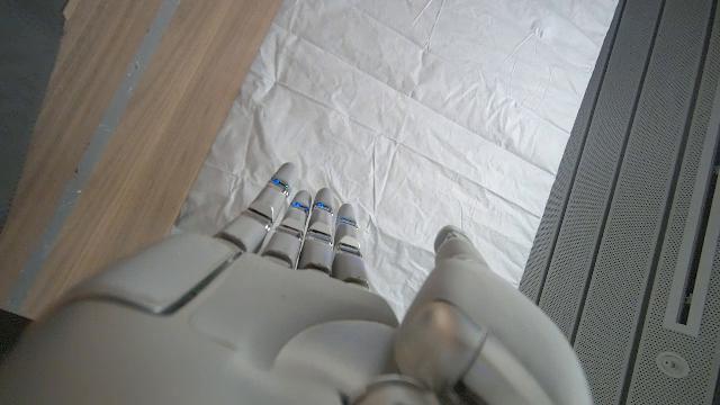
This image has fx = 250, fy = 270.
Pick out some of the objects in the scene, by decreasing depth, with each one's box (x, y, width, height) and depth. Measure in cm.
- gray perforated metal panel: [519, 0, 105, 303], 136.0 cm
- gray perforated metal panel: [539, 0, 124, 340], 124.2 cm
- white crumpled sheet: [176, 0, 440, 316], 61.5 cm
- brown wooden board: [21, 0, 259, 317], 32.0 cm

